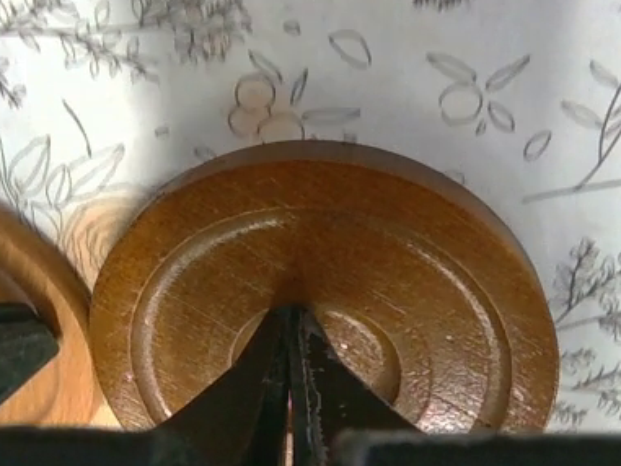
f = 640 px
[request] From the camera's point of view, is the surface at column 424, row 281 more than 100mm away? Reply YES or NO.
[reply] YES.
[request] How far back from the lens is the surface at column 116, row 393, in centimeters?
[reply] 15.8cm.
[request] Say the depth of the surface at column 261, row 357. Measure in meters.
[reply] 0.109m.
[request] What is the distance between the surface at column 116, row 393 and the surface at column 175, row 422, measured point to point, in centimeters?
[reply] 8.5cm.
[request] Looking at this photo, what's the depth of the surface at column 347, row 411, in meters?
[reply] 0.085m.
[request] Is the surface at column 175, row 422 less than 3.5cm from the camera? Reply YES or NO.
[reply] NO.
